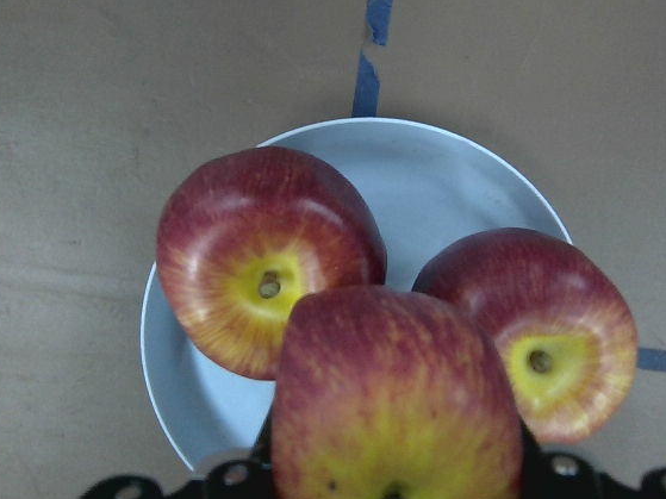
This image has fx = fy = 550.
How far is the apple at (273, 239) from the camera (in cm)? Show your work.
Actual span ≈ 6.9 cm
Endpoints: (180, 321), (344, 177)
Span in pixels = sqrt((344 - 180)^2 + (321 - 177)^2) = 218 px
Depth = focal length * actual span / span in pixels = 550 * 6.9 / 218 = 17.4 cm
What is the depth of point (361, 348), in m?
0.114
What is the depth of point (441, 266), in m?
0.197
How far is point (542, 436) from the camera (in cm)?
17.9
